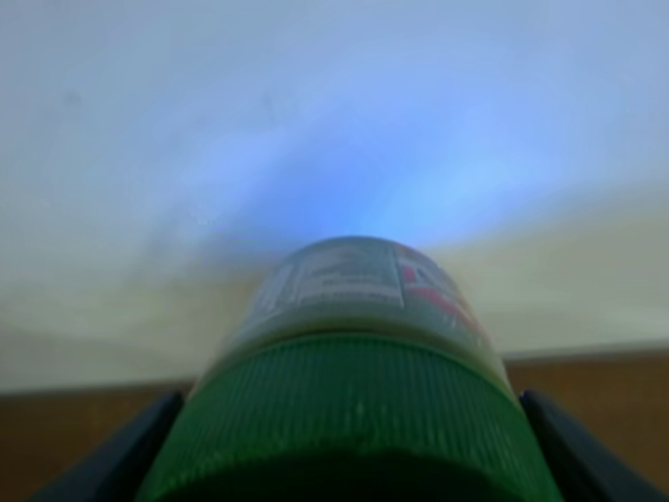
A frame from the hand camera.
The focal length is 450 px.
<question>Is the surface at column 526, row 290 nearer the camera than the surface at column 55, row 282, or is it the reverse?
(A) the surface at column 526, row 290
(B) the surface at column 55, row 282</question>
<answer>(A)</answer>
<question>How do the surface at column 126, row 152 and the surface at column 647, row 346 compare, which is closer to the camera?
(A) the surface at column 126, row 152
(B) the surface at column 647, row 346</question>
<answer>(A)</answer>
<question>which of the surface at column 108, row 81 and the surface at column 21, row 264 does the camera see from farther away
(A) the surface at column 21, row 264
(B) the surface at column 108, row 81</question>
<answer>(A)</answer>
